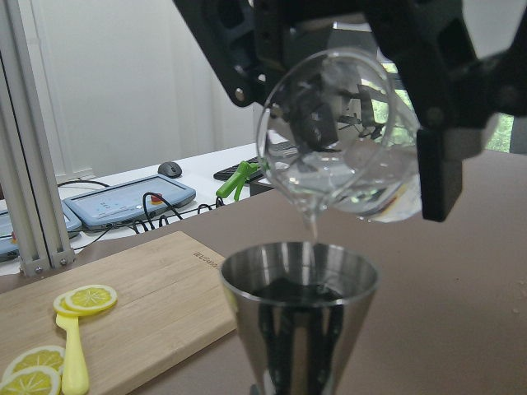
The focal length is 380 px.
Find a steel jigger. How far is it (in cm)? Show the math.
Location: (298, 322)
Edge pixels: (235, 318), (366, 318)
Size in the image = 366 − 235 = 131 px
Physical size ≈ 3.8 cm
Distance from the camera = focal length × physical size / size in the image = 380 × 3.8 / 131 = 11.0 cm
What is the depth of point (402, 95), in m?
0.154
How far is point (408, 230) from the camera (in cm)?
67.4
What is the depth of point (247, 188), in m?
1.125
